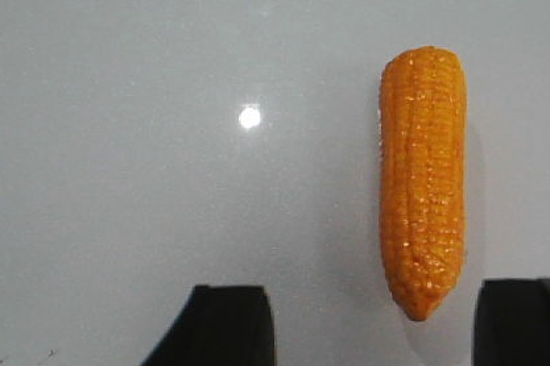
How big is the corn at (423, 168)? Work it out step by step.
Real size ≈ 13.2 cm
Edge pixels: (423, 48), (423, 319)
Apparent size = 319 - 48 = 271 px
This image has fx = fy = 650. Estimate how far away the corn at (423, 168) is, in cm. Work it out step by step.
Depth = focal length * real size / apparent size = 650 * 13.2 / 271 = 31.7 cm
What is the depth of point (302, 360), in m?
0.30
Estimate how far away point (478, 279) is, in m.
0.32
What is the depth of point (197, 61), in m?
0.38
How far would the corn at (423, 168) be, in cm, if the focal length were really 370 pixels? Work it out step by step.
Depth = focal length * real size / apparent size = 370 * 13.2 / 271 = 18.0 cm
